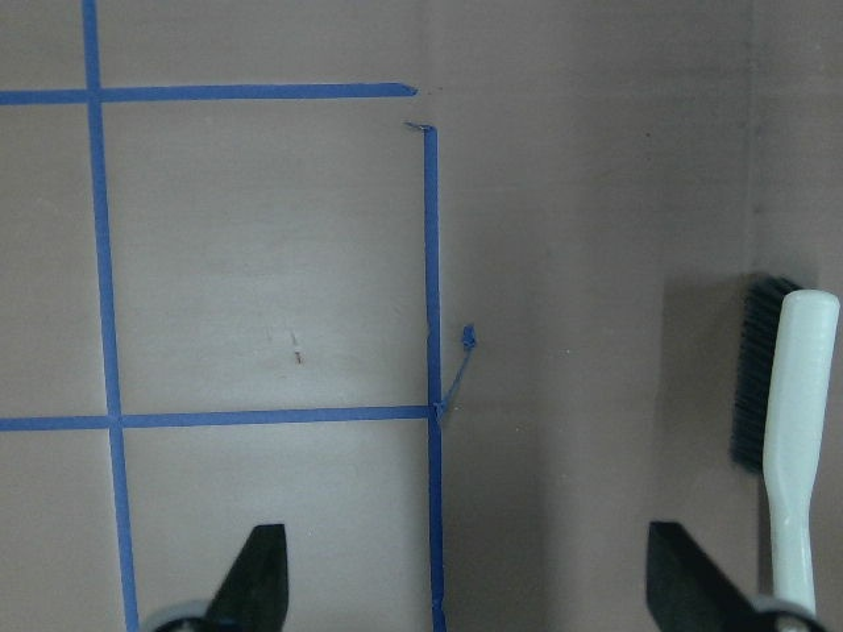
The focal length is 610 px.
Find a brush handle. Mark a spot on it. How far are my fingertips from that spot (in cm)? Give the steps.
Where the fingertips would meet: at (472, 537), depth ≈ 16.0 cm
Brush handle: at (809, 310), depth ≈ 40.8 cm
Ahead = object depth − fingertip depth = 40.8 − 16.0 = 24.8 cm
Right of the fingertips ≈ 24.5 cm
Down from the fingertips ≈ -6.3 cm
Straight-line distance = √(ahead² + right² + down²) = √(24.8² + 24.5² + (-6.3)²) = 35.4 cm
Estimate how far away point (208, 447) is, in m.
0.47
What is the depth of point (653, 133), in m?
0.45
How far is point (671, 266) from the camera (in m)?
0.46
